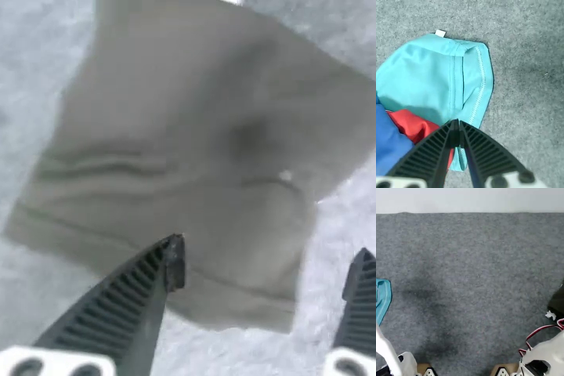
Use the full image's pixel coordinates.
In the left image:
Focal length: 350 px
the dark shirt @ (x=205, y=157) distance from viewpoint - 21.3 centimeters
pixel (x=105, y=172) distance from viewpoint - 21.1 centimeters
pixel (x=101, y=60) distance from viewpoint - 19.9 centimeters
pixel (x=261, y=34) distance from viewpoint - 19.9 centimeters
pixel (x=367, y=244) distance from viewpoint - 24.7 centimeters
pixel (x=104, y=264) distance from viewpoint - 23.0 centimeters
